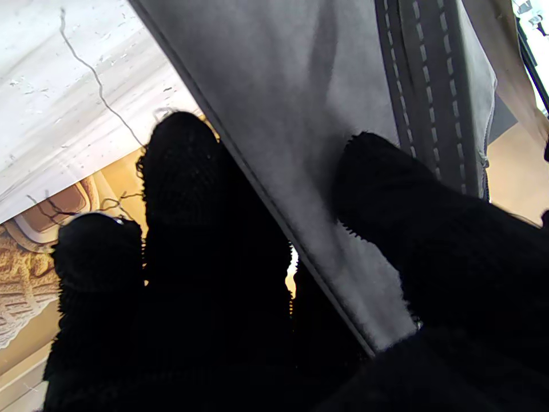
> Please determine how far apart the grey cloth @ (293, 103) and point (524, 115) are. Use mm.
Roughly 1125 mm.
> Compare the depth of point (326, 271) and point (524, 115). Which is farther?
Point (524, 115).
> Which of point (37, 29) and the grey cloth @ (293, 103) is at the greater distance from the camera?
Point (37, 29).
> For the log: distance between point (37, 29) and point (31, 32), in mm?
Roughly 4 mm.
> the depth at point (85, 60), in mm?
Roughly 197 mm.
> Please tell me whether point (31, 32) or point (441, 225) is farther from the camera.
Point (31, 32).
> From the camera, how far is point (217, 189), in mm?
Roughly 76 mm.
